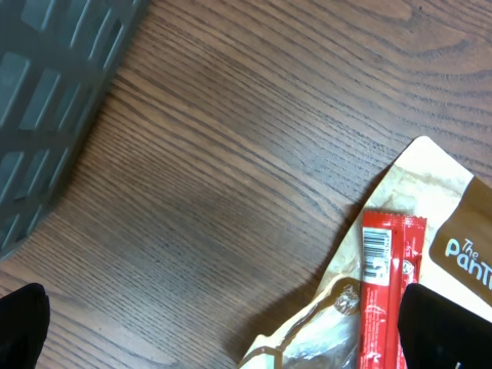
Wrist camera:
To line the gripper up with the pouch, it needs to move 5.8 inches right.
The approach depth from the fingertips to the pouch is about 3.7 inches.
